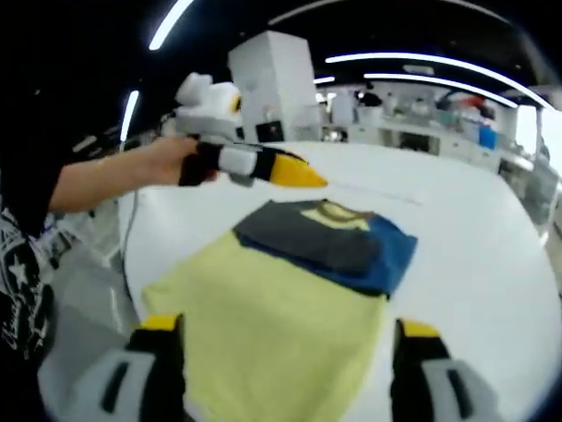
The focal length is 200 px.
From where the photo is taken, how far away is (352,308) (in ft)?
0.68

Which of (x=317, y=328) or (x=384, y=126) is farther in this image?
(x=384, y=126)

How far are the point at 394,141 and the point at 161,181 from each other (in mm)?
3202

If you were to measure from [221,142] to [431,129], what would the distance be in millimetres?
2966

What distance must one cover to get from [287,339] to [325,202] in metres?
0.32

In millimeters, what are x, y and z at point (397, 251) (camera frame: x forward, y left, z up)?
(265, -186, -62)

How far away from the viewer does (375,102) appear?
11.460 ft

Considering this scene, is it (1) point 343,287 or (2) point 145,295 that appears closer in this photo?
(1) point 343,287

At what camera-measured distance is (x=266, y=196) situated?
55.7 cm

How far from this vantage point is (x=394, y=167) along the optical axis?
0.63 meters

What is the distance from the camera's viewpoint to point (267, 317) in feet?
0.72

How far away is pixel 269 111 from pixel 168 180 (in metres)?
2.85

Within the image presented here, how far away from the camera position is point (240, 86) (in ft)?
9.11

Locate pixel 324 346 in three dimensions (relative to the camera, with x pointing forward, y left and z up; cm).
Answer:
(17.1, -4.7, -14.8)

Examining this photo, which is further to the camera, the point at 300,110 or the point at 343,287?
the point at 300,110

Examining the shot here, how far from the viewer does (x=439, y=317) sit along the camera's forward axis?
0.15 meters

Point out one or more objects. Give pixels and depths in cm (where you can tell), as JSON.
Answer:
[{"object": "yellow garment", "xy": [258, 331], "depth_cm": 20.2}, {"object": "white table", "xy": [481, 265]}]

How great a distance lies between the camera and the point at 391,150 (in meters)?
0.86
